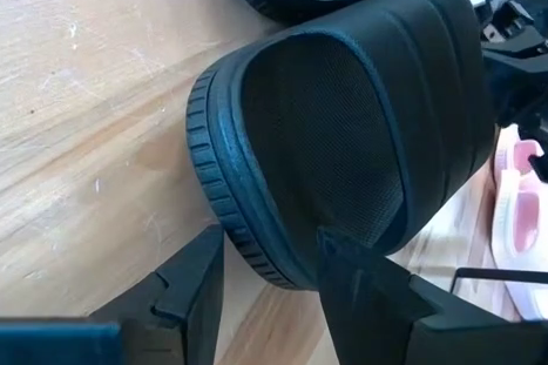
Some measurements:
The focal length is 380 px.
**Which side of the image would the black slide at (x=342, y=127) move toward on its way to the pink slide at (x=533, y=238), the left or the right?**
Right.

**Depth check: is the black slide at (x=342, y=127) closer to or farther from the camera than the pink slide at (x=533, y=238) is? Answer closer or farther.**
Closer.

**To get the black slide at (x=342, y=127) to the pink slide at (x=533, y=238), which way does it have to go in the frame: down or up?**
Down.

